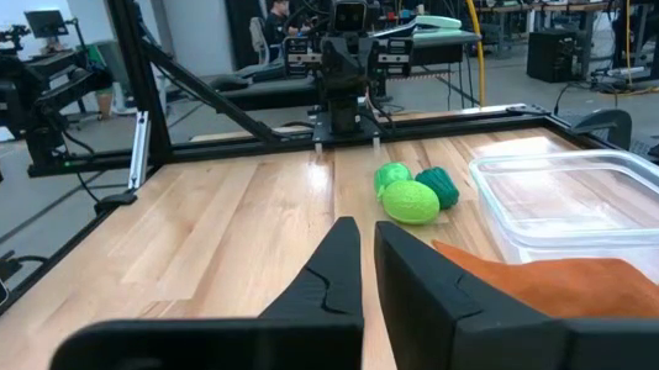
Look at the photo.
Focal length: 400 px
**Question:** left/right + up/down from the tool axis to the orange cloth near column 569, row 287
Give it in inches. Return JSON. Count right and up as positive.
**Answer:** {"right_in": 6.0, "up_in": -4.3}

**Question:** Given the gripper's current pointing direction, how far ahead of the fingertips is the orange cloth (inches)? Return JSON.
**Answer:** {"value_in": 4.9}

